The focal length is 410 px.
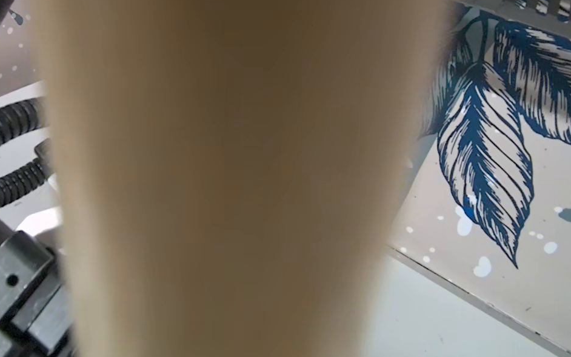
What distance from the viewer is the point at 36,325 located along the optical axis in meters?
0.106

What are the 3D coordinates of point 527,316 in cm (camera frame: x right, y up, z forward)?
(29.3, -15.4, 61.9)

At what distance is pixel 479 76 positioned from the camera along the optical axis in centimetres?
50.9

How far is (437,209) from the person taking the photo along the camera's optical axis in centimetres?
60.2

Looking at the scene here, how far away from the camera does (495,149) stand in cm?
54.1

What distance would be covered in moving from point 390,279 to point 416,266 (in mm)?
61

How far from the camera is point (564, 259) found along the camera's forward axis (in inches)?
22.59

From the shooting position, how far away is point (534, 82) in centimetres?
49.4

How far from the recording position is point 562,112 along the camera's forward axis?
50.0 centimetres

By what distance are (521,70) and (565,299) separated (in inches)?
10.77

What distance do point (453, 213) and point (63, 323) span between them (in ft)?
1.826

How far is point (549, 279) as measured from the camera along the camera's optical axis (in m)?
0.590

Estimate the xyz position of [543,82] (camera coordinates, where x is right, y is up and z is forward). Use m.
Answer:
(0.266, 0.100, 0.492)

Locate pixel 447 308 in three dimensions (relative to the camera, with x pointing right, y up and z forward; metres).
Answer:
(0.185, -0.140, 0.572)

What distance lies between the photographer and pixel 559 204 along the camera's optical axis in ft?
1.792

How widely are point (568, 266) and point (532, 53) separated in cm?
24.5
